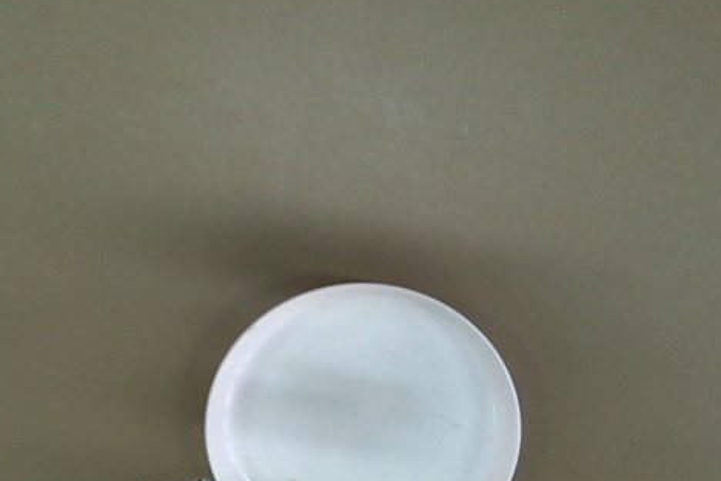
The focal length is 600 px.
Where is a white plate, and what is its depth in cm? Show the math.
Position in the image: (361, 395)
Endpoints: (213, 386), (519, 434)
Span in the image = √((519 − 213)² + (434 − 386)²) = 310 px
Actual span ≈ 18.0 cm
Depth = focal length × actual span ÷ span in the image = 600 × 18.0 ÷ 310 = 34.8 cm
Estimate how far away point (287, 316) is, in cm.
34.3
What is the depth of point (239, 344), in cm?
33.9
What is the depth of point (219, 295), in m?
0.352
